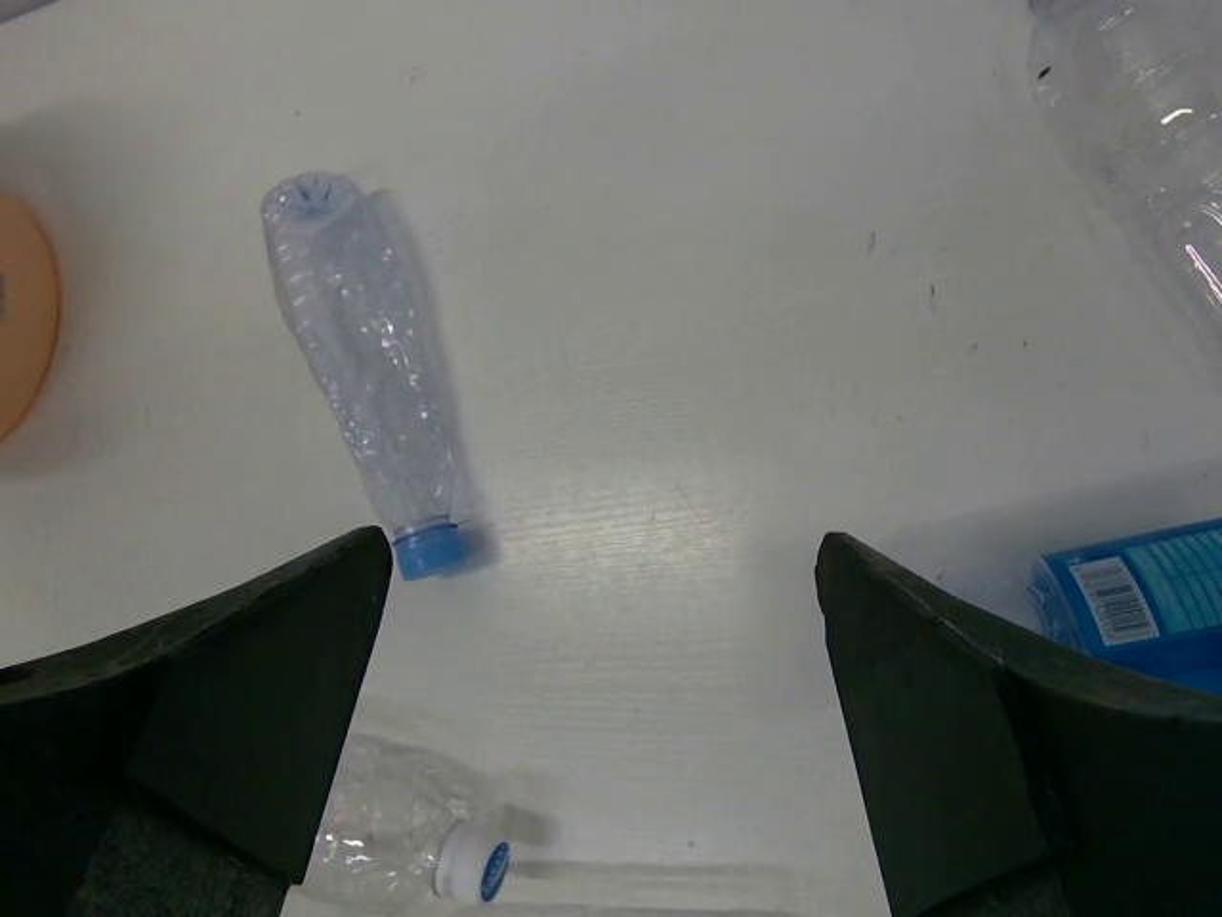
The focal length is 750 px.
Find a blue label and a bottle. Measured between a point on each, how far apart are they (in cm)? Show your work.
Blue label: pixel (499, 864), depth ≈ 32.8 cm
Bottle: pixel (350, 297), depth ≈ 41.7 cm
Offset in the image plane ≈ 28.6 cm
Depth offset = 41.7 - 32.8 = 8.9 cm
Total distance = √(offset in the image plane² + depth offset²) = √(28.6² + 8.9²) = 30.0 cm
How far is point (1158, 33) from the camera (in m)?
0.266
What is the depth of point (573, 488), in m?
0.366
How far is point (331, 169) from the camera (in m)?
0.431
